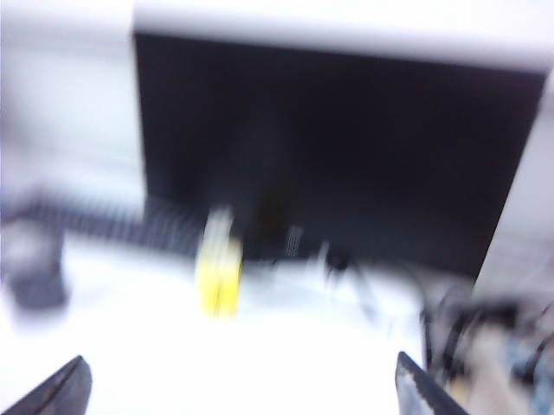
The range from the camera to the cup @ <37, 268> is 55.9 cm.
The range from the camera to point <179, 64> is 55.2 cm.
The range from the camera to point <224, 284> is 52.5 cm.
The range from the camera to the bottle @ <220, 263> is 51.8 cm.
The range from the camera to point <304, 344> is 56.8 cm.
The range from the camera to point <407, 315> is 64.4 cm.
